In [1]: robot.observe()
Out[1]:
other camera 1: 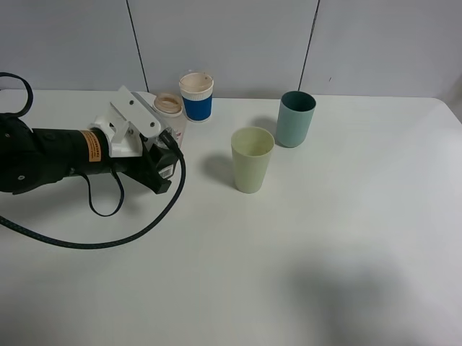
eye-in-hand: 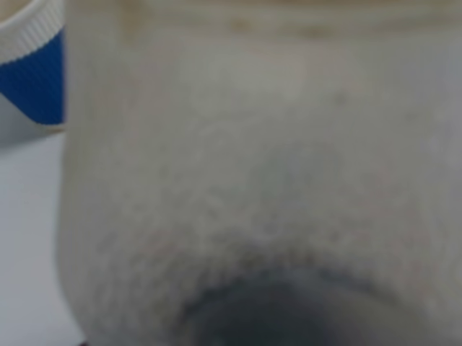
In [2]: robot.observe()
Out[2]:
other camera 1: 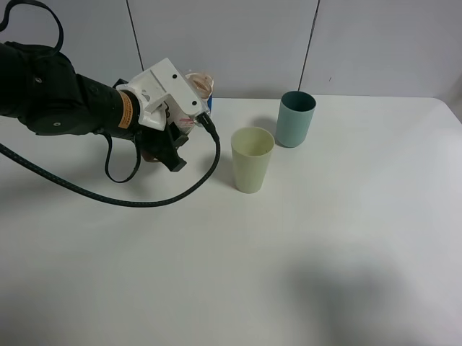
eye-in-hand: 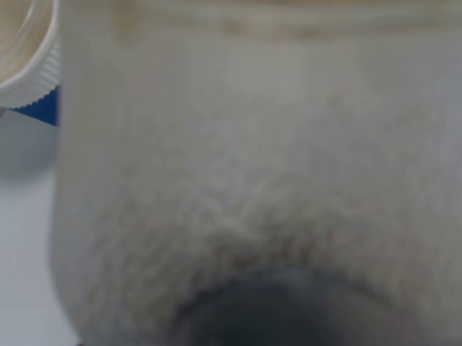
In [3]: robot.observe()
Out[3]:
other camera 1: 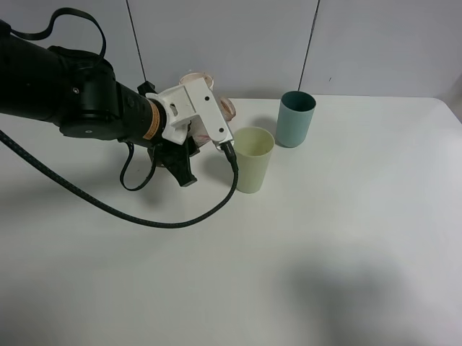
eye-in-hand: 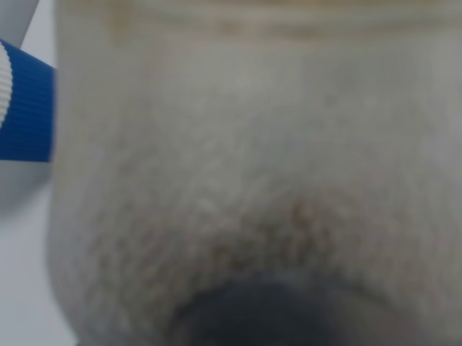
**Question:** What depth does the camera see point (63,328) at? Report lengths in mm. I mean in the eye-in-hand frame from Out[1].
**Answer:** 214 mm

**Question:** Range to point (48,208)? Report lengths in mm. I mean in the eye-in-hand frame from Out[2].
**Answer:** 279 mm

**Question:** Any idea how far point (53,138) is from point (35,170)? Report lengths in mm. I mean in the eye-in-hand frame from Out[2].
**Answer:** 24 mm

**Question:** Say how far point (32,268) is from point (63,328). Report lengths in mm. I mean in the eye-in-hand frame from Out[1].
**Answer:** 42 mm

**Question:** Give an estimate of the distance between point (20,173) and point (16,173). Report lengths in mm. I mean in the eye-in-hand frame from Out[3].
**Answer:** 4 mm

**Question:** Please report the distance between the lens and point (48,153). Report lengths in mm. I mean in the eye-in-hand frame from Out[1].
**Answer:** 287 mm

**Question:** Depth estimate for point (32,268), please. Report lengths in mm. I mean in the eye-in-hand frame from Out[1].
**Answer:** 237 mm

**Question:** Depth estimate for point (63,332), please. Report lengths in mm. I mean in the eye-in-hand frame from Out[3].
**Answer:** 255 mm

